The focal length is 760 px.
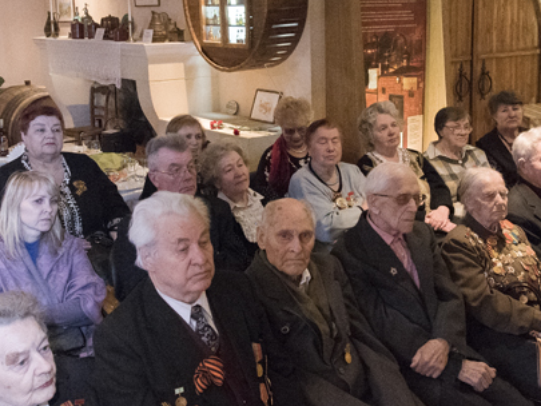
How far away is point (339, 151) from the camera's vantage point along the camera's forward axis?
375cm

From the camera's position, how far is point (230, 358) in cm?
225

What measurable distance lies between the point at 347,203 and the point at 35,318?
6.89 feet

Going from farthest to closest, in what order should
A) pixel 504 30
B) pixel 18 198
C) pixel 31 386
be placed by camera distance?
1. pixel 504 30
2. pixel 18 198
3. pixel 31 386

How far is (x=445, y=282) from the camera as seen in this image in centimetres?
287

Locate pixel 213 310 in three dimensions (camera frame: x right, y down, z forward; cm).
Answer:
(-17, 32, 230)

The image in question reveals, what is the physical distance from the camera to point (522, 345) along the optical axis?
9.43ft

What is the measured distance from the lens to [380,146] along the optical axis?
4120 millimetres

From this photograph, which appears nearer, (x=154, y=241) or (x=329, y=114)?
(x=154, y=241)

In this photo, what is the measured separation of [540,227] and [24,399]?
2331 millimetres

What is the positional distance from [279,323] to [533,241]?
56.1 inches

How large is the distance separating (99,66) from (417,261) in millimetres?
6072

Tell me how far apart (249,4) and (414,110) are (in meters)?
1.61

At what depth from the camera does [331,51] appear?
5443 millimetres

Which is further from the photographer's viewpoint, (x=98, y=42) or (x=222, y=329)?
(x=98, y=42)

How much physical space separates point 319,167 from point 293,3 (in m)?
2.00

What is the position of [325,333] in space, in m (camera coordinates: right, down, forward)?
(0.19, 0.44, 2.57)

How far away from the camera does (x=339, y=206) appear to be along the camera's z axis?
12.3 ft

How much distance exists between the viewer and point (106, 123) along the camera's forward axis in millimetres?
8900

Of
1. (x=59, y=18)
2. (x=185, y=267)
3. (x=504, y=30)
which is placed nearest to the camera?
(x=185, y=267)

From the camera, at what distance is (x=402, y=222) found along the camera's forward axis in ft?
9.26

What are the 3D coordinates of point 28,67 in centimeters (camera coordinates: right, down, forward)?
(-352, -198, 1130)
